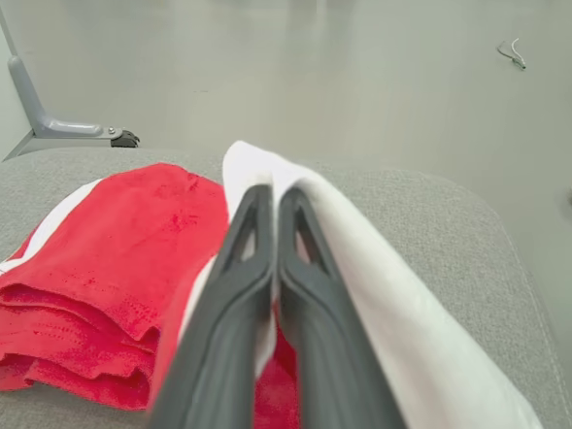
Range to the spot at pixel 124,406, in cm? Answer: I'd estimate 22.6 centimeters.
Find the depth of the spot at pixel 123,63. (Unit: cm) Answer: It's roughly 144.7 centimeters from the lens.
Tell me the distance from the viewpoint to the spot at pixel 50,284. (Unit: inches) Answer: Somewhere near 9.7 inches.
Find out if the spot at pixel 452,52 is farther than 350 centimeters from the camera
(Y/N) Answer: N
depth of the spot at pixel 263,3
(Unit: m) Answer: Roughly 1.842 meters from the viewpoint.
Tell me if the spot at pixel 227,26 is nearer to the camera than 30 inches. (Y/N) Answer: N
